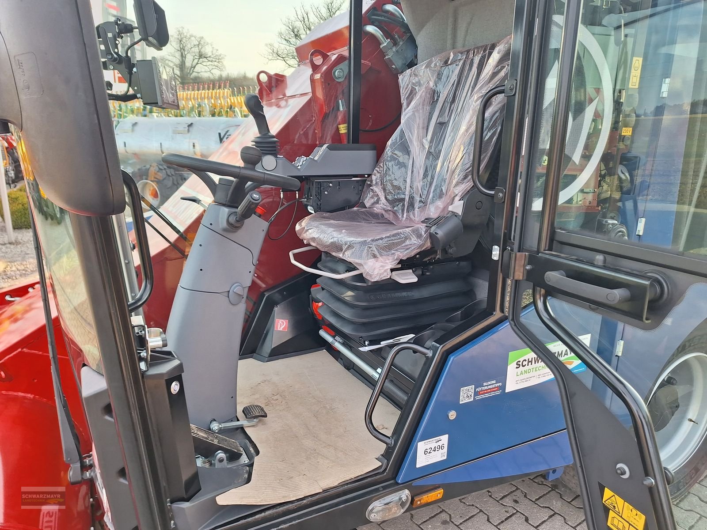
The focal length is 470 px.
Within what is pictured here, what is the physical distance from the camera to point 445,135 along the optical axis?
2.10 meters

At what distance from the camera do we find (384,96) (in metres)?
2.60

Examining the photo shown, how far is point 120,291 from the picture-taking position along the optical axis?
2.84ft

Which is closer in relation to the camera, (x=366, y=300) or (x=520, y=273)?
(x=520, y=273)

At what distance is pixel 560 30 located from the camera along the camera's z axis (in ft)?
3.66

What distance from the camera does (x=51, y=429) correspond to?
1514 mm

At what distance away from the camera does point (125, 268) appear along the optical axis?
3.89ft

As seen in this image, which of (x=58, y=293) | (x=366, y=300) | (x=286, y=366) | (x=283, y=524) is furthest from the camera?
(x=286, y=366)

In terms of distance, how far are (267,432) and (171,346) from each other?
0.50 metres

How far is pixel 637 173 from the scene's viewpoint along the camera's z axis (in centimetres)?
100

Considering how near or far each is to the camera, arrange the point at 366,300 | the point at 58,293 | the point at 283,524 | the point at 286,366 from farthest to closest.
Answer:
the point at 286,366 > the point at 366,300 > the point at 283,524 > the point at 58,293

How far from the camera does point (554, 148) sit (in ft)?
3.62

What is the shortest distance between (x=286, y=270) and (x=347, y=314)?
27.0 inches

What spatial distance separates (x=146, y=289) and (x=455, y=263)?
1384 mm

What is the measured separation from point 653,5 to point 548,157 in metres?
0.35

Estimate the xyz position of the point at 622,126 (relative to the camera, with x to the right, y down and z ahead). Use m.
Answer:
(0.59, -0.30, 1.02)

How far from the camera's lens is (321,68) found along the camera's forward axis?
2420 millimetres

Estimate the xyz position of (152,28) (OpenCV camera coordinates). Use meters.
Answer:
(-0.45, -0.54, 1.05)

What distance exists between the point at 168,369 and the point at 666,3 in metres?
1.27

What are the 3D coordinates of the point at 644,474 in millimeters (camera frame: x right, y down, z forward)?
(630, 454, 1011)

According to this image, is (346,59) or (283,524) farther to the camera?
(346,59)

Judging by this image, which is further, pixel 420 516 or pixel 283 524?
pixel 420 516

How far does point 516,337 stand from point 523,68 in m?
0.83
